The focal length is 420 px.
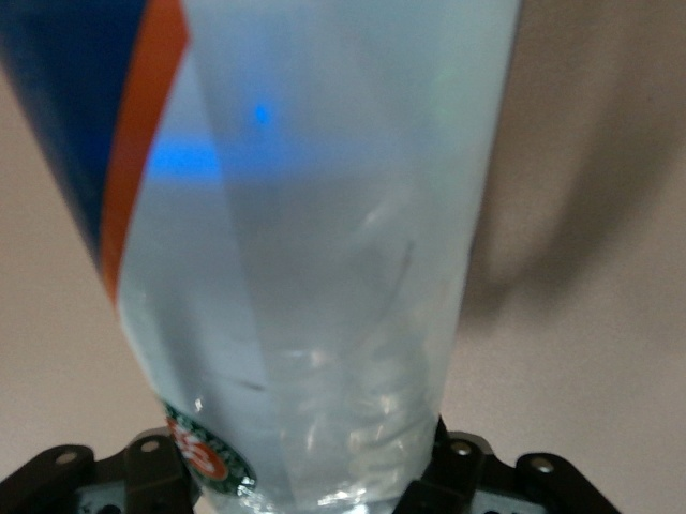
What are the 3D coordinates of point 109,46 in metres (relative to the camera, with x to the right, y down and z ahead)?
(-0.047, -0.043, 0.082)

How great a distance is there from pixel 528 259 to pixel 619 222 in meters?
0.026

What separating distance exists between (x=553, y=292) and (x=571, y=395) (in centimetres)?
5.6

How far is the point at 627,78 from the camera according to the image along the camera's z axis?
9.7 centimetres

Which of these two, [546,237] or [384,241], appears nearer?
[384,241]

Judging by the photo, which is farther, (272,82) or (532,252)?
(532,252)

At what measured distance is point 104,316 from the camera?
173 mm

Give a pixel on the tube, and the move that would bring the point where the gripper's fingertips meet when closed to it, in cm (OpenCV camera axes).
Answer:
(322, 214), offset (0.5, -7.2, -7.7)

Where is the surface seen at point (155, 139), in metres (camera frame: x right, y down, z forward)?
(-0.038, -0.024, 0.081)

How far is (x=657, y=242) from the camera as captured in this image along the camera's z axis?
0.121 m

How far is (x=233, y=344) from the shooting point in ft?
0.292

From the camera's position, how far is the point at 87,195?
12.7 centimetres

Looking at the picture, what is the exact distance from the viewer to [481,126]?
107mm

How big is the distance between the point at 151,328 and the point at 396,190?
63mm

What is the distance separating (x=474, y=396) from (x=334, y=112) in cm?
13.7

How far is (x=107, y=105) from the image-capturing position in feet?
0.287

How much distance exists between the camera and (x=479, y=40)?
0.093 meters
